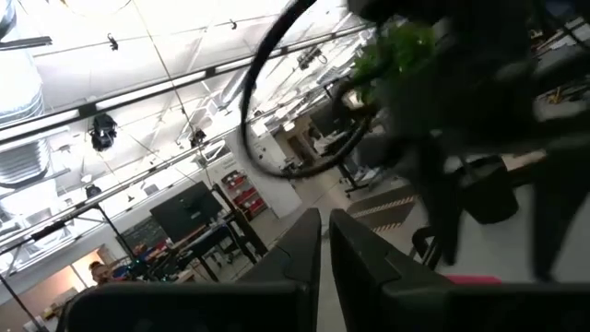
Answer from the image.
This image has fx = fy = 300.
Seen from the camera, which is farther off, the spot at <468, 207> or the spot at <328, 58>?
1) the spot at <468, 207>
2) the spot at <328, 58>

2

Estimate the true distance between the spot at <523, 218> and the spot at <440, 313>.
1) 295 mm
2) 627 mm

2

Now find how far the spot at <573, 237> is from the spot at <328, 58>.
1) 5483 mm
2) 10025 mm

1

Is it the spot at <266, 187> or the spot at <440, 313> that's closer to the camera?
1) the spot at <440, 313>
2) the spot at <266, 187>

1

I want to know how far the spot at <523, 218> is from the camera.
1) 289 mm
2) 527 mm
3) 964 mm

2

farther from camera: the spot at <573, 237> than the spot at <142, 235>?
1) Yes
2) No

2

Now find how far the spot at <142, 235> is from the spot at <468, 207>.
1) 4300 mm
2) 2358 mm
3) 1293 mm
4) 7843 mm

1

